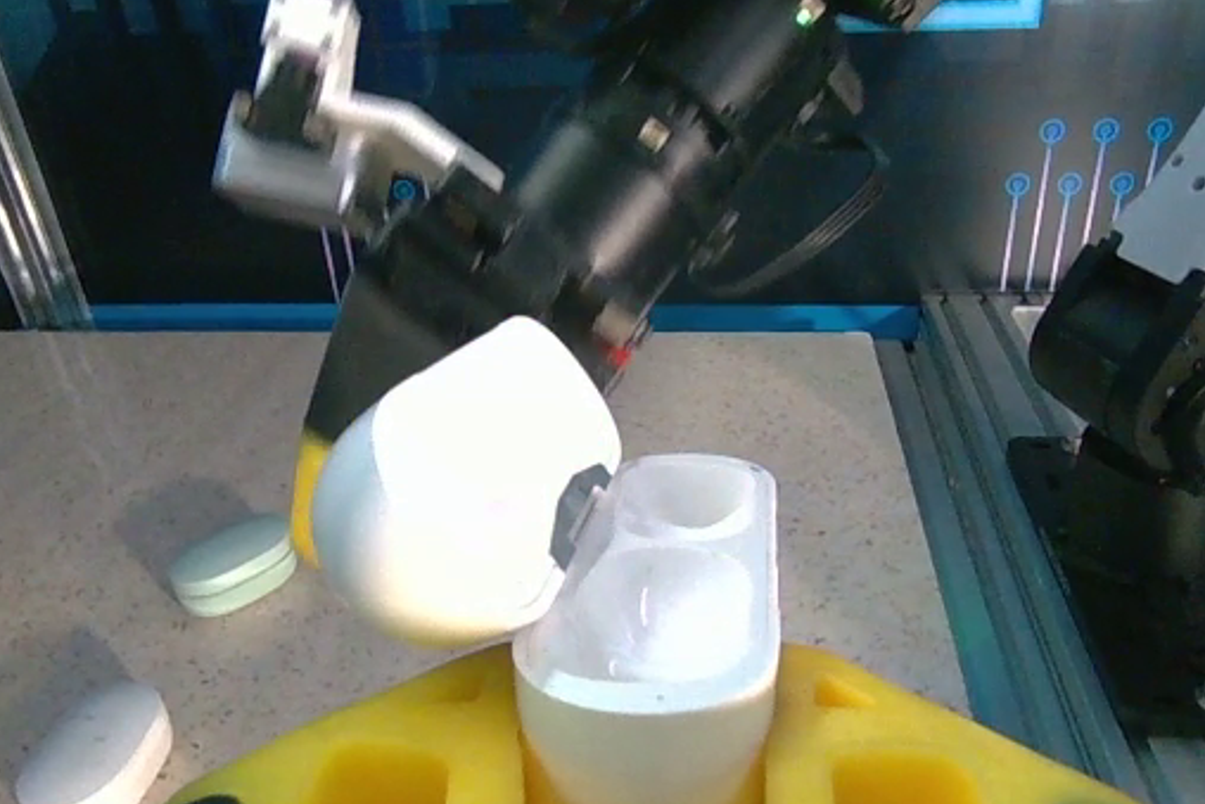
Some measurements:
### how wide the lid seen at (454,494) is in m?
0.021

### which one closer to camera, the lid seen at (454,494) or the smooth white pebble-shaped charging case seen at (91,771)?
lid

